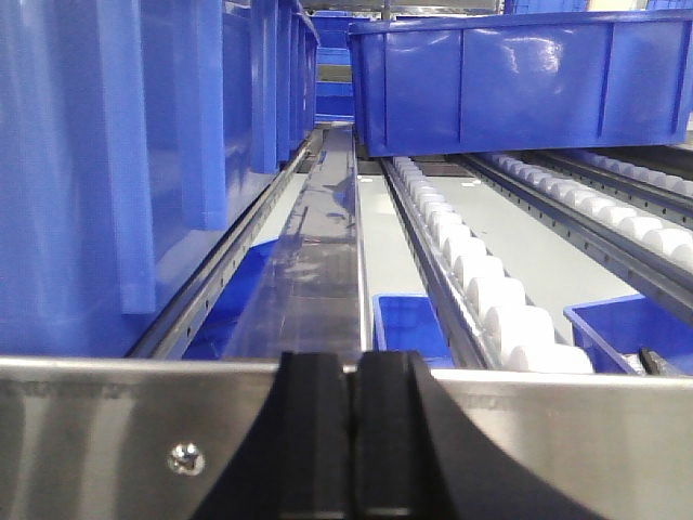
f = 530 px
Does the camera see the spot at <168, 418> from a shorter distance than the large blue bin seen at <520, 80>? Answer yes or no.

yes

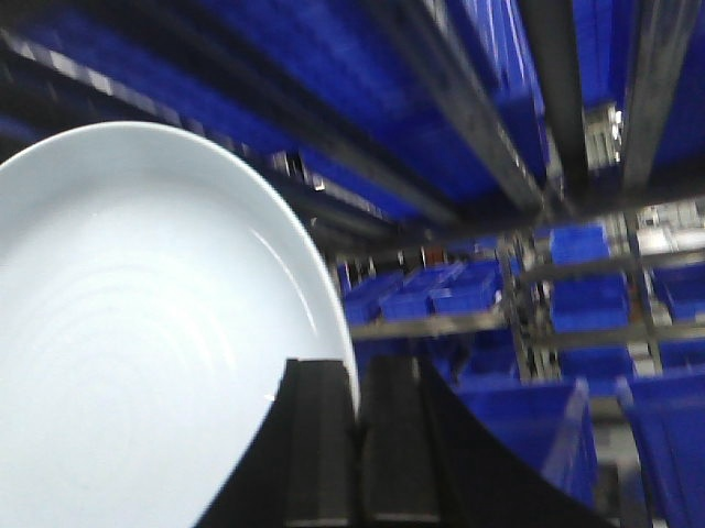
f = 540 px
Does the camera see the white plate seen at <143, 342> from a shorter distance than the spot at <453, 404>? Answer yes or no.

no

